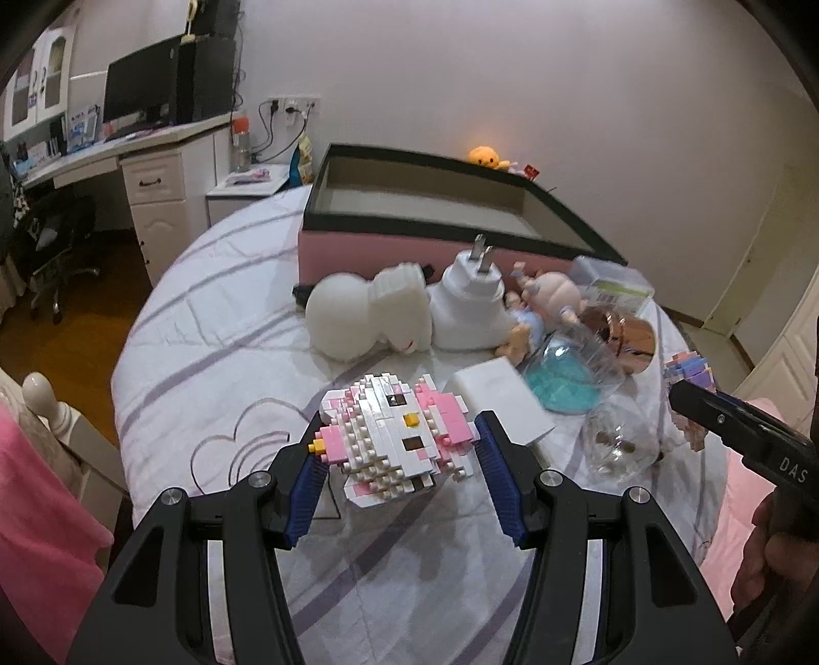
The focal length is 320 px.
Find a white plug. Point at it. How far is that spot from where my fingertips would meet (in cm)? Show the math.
Where the fingertips would meet: at (401, 418), depth: about 13.1 cm
White plug: at (469, 307), depth: about 17.6 cm
Forward = object depth - fingertip depth = 17.6 - 13.1 = 4.5 cm
Right of the fingertips: about 3.8 cm
Down from the fingertips: about -5.1 cm
Distance = sqrt(forward^2 + right^2 + down^2) = sqrt(4.5^2 + 3.8^2 + (-5.1)^2) = 7.8 cm
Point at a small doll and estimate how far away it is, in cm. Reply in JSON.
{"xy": [543, 302], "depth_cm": 19.4}
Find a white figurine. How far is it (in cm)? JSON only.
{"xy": [359, 317], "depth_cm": 15.8}
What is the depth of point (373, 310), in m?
0.16
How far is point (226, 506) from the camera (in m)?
0.06
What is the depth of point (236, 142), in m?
1.04
